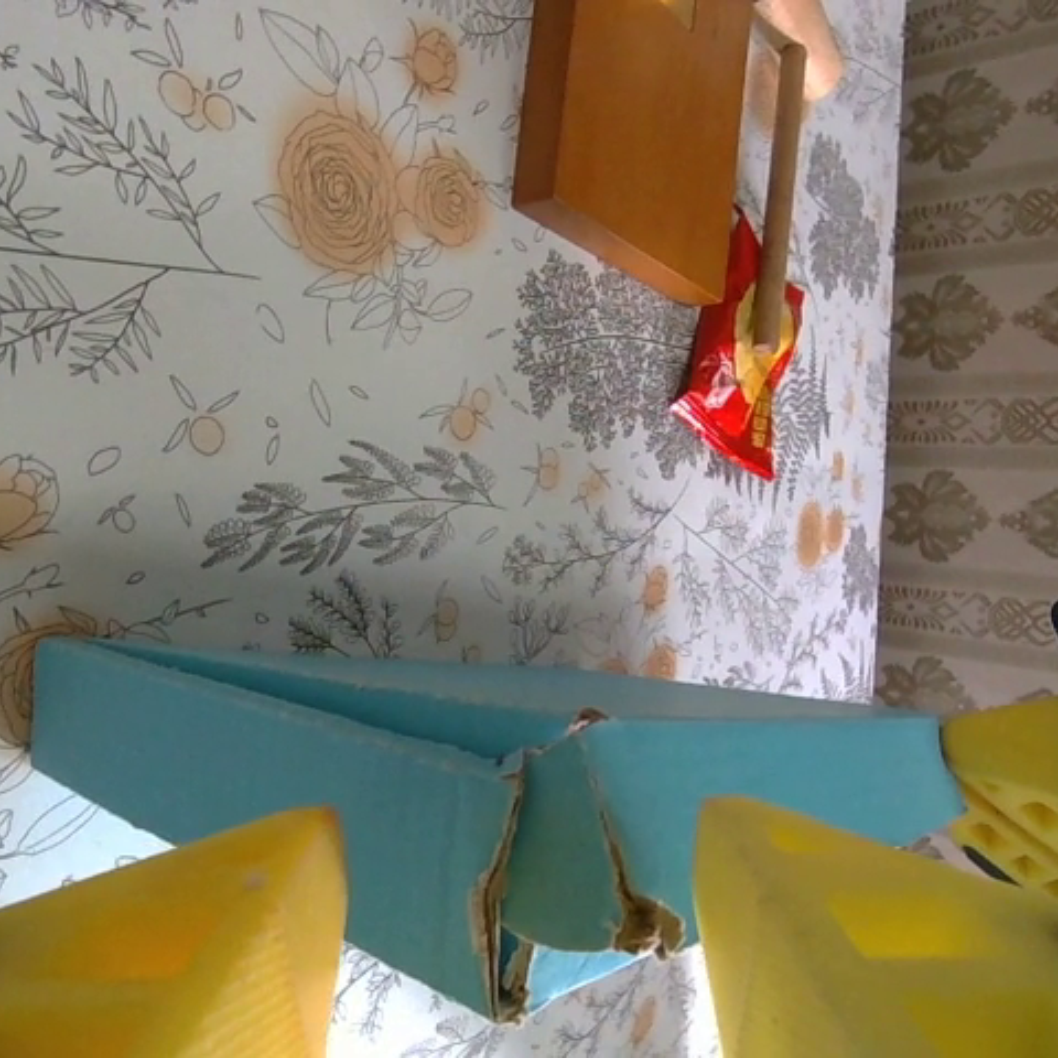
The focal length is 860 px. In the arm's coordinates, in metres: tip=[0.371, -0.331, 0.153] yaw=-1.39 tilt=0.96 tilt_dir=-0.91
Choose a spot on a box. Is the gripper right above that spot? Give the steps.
Box: at (281, 772)
Spot straight below the gripper: (113, 709)
Gap right in the image ≈ 0.005 m
Gap up in the image ≈ -0.004 m
Image right, in the arm's axes = (cos(yaw), sin(yaw)) = (cos(-1.39), sin(-1.39)) = (0.180, -0.984)
Image up, in the arm's axes = (-sin(yaw), cos(yaw)) = (0.984, 0.180)
Move = gap right * image right + gap up * image up = 0.005 * (0.180, -0.984) + (-0.004) * (0.984, 0.180) = (-0.003, -0.006) m
New position = tip + move = (0.371, -0.331) + (-0.003, -0.006) = (0.368, -0.337) m
Length of the move = sqrt((-0.003)^2 + (-0.006)^2) = 0.007 m
Lined up (within 0.02 m)? 0.007 < 0.02, so yes
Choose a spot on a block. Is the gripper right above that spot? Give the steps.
Block: at (642, 133)
Spot straight below the gripper: (113, 709)
Gap right in the image ≈ 0.205 m
Gap up in the image ≈ 0.162 m
Image right, in the arm's axes = (cos(yaw), sin(yaw)) = (cos(-1.39), sin(-1.39)) = (0.180, -0.984)
Image up, in the arm's axes = (-sin(yaw), cos(yaw)) = (0.984, 0.180)
Move = gap right * image right + gap up * image up = 0.205 * (0.180, -0.984) + 0.162 * (0.984, 0.180) = (0.196, -0.173) m
New position = tip + move = (0.371, -0.331) + (0.196, -0.173) = (0.567, -0.504) m
Length of the move = sqrt(0.196^2 + (-0.173)^2) = 0.261 m
Lined up (within 0.02 m)? 0.261 >= 0.02, so no
